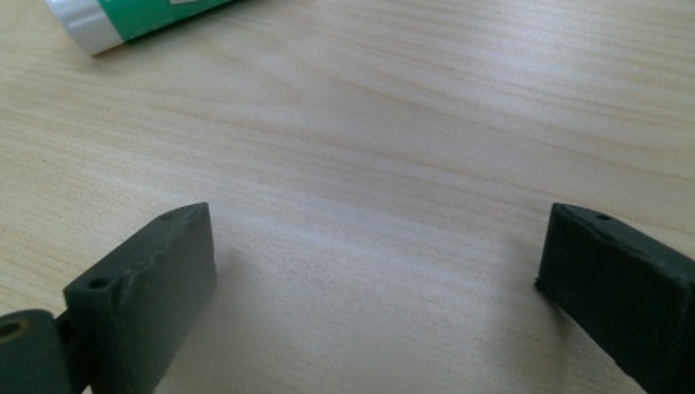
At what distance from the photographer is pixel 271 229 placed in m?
0.108

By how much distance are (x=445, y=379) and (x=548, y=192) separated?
0.066 meters

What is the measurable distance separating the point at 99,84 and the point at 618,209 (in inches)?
7.21

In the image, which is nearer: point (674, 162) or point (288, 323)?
point (288, 323)

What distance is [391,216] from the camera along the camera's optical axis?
11.1 centimetres

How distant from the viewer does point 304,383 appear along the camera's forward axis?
0.090m

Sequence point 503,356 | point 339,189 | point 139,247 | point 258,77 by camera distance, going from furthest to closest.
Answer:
point 258,77 → point 339,189 → point 503,356 → point 139,247

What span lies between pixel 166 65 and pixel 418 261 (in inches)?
4.63

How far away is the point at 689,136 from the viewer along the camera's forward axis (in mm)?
126

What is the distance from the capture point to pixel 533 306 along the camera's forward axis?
0.324ft

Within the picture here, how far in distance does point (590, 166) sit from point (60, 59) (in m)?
0.197

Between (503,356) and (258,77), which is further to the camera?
(258,77)

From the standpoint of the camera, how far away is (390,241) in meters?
0.107

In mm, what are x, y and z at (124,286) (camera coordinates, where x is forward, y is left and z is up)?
(52, 32, -13)

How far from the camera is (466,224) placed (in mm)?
110

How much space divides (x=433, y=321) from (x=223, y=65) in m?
0.116

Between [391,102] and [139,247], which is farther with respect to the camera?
[391,102]

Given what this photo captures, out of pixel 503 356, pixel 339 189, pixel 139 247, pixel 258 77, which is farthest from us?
pixel 258 77

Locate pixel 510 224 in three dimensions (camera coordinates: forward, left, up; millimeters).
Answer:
(110, -49, -8)

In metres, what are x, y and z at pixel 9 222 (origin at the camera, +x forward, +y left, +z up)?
(0.107, 0.101, -0.008)

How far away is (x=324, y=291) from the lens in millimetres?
100

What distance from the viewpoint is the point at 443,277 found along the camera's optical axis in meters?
0.102
